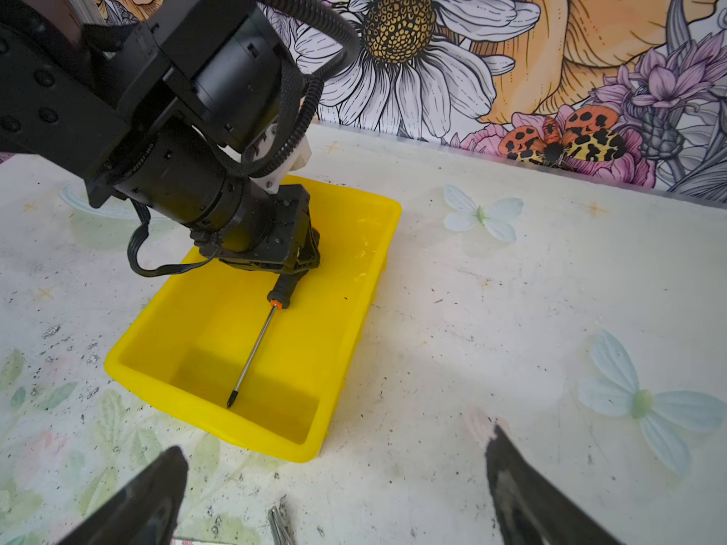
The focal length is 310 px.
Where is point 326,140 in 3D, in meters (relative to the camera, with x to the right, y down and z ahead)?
(-0.066, -0.204, 0.513)

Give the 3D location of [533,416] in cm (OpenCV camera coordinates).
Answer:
(14.7, 11.9, 27.7)

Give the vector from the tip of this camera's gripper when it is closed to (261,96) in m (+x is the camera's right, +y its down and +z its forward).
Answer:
(-0.046, -0.143, 0.072)

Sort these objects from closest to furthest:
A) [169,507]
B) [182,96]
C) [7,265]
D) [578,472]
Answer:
[169,507]
[182,96]
[578,472]
[7,265]

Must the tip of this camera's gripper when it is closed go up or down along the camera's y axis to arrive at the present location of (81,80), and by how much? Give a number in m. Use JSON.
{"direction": "up", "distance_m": 0.129}

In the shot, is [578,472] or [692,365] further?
[692,365]

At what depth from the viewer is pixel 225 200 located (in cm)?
19.8

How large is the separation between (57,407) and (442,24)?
1.979 ft

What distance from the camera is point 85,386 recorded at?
0.898ft

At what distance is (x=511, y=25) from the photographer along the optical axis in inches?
15.80

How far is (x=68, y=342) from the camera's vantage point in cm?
29.9

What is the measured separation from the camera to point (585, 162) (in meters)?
0.485

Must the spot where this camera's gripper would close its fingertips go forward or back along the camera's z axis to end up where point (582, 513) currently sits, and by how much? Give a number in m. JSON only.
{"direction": "back", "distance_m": 0.025}

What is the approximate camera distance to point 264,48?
154 millimetres

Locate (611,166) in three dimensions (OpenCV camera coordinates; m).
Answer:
(0.353, -0.141, 0.478)

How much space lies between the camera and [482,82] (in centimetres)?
45.4

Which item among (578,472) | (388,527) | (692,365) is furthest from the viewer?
(692,365)

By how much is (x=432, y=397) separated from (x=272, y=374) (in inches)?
5.95

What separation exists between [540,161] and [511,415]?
1.268 ft

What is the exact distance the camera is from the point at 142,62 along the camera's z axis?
13.3 cm

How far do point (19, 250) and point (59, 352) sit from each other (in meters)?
0.192

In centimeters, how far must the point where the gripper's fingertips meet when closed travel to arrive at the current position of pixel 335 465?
18.4

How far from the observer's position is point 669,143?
43.6 cm

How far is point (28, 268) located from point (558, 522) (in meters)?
0.556

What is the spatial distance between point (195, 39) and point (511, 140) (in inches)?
18.75

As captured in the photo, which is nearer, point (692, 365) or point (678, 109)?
point (692, 365)

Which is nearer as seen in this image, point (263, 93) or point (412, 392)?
point (263, 93)
